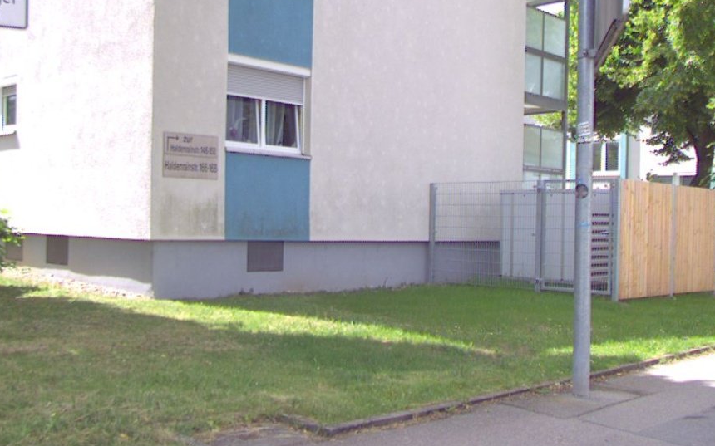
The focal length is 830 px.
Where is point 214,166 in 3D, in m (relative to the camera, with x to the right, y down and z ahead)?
(-2.11, -0.79, 12.03)

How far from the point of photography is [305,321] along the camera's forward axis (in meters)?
9.79

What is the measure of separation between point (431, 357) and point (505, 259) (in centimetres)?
833

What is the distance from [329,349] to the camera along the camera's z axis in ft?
26.5

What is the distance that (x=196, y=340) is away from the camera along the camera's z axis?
26.9ft

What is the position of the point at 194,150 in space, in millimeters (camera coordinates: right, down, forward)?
(-2357, -1007, 11825)

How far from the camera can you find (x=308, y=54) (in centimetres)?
1348

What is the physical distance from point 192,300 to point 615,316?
18.7ft

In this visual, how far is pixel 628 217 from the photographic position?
13.6 m

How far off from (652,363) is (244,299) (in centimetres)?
566

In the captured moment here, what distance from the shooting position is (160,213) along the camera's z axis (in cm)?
1142

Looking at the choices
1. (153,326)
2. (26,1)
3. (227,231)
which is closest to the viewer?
(26,1)

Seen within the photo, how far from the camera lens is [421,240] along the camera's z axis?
15.9 m

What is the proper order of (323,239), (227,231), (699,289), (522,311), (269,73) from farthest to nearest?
1. (699,289)
2. (323,239)
3. (269,73)
4. (227,231)
5. (522,311)

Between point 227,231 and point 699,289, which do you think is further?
point 699,289

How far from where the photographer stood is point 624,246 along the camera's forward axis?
13.4 m

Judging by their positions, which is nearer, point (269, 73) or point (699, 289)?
point (269, 73)

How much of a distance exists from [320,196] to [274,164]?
1124 millimetres

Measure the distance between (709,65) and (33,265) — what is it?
510 inches

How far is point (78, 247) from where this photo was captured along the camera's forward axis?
1290 centimetres

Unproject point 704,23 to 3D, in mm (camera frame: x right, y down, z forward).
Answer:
(6675, -3712, 16427)

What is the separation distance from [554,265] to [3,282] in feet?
31.1

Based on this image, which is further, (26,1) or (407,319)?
(407,319)
